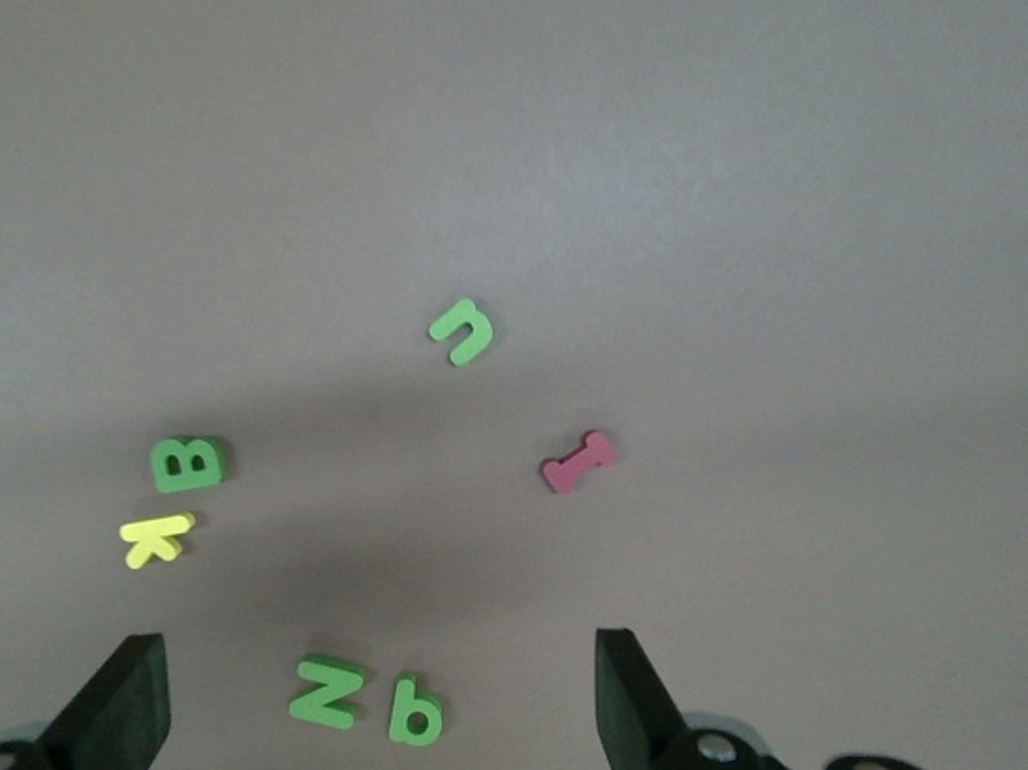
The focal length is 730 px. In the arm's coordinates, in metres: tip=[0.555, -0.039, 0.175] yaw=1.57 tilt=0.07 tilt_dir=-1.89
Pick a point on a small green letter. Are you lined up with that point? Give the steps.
Small green letter: pixel (416, 722)
Where the gripper would land: (429, 471)
Gap right in the image ≈ -0.008 m
Gap up in the image ≈ -0.125 m
Image right, in the arm's axes = (cos(yaw), sin(yaw)) = (cos(1.57), sin(1.57)) = (0.001, 1.000)
Image up, in the arm's axes = (-sin(yaw), cos(yaw)) = (-1.000, 0.001)
Move = gap right × image right + gap up × image up = -0.008 × (0.001, 1.000) + (-0.125) × (-1.000, 0.001) = (0.125, -0.008) m
Goal = tip + move = (0.555, -0.039) + (0.125, -0.008) = (0.680, -0.047) m
Distance to move = √(0.125² + (-0.008)²) = 0.125 m
Lined up (within 0.02 m)? 0.125 ≥ 0.02, so no
